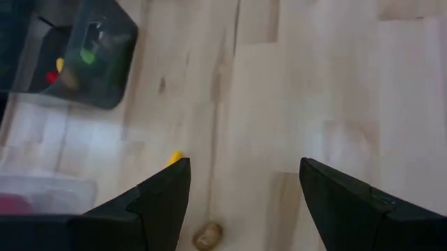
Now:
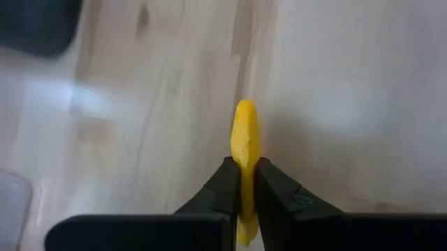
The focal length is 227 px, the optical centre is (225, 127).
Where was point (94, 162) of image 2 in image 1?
[135, 167]
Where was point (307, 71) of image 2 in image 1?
[247, 109]
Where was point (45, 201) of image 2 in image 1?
[105, 193]
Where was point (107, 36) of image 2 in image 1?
[142, 96]
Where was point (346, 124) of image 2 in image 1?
[266, 135]
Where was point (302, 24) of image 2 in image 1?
[243, 86]
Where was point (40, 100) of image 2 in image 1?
[102, 134]
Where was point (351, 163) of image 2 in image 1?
[270, 154]
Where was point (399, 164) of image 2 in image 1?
[291, 152]
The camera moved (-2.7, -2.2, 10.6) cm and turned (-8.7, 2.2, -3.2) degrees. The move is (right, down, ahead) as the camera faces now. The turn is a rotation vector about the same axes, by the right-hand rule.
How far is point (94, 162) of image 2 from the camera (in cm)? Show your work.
Same point in image 1: (135, 167)
Lens distortion: small
Without the rotation = (135, 167) rotated by (8.7, -2.2, 3.2) degrees = (125, 127)
Disparity in y = 127 − 162 = -35 px
Pixels from centre = 127 − 127 = 0 px
Depth = (focal length × move down − pixels from centre × move ahead) ÷ disparity = (227 × (-2.2) − 0 × 10.6) ÷ (-35) = (-499.4 − 0) ÷ (-35) = -499.4 ÷ (-35) = 14.3 cm
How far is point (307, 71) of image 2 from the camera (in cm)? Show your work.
Same point in image 1: (247, 109)
Lens distortion: small
Without the rotation = (247, 109) rotated by (8.7, -2.2, 3.2) degrees = (241, 75)
Disparity in x = 241 − 307 = -66 px
Pixels from centre = 241 − 225 = 16 px
Depth = (focal length × move right − pixels from centre × move ahead) ÷ disparity = (227 × (-2.7) − 16 × 10.6) ÷ (-66) = (-612.9 − 169.6) ÷ (-66) = -782.5 ÷ (-66) = 11.9 cm
